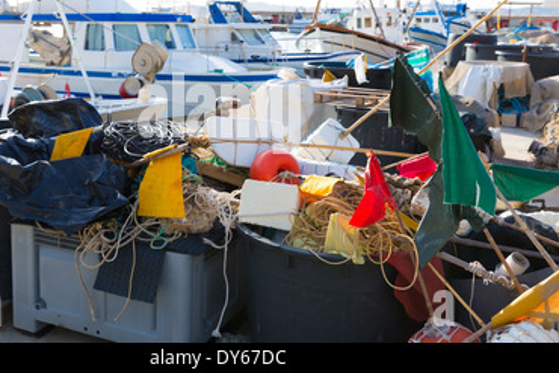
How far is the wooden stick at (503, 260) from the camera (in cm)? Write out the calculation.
Opposite edges: (486, 227), (520, 294)
Actual span: about 32.6 cm
Apparent span = sqrt((520 - 486)^2 + (294 - 227)^2) = 75 px
Focal length: about 560 px
Distance from the camera = focal length * actual span / apparent span = 560 * 32.6 / 75 = 243.4 cm
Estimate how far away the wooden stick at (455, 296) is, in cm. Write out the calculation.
Opposite edges: (428, 264), (483, 326)
Actual span: about 37.5 cm
Apparent span = sqrt((483 - 428)^2 + (326 - 264)^2) = 83 px
Distance from the camera = focal length * actual span / apparent span = 560 * 37.5 / 83 = 253.0 cm
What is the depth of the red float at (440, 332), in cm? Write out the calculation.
Opposite edges: (410, 336), (472, 336)
Actual span: about 26.8 cm
Apparent span = 472 - 410 = 62 px
Distance from the camera = focal length * actual span / apparent span = 560 * 26.8 / 62 = 242.1 cm
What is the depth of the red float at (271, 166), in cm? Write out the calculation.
Opposite edges: (250, 167), (300, 172)
Actual span: about 32.2 cm
Apparent span = sqrt((300 - 250)^2 + (172 - 167)^2) = 50 px
Distance from the camera = focal length * actual span / apparent span = 560 * 32.2 / 50 = 360.6 cm
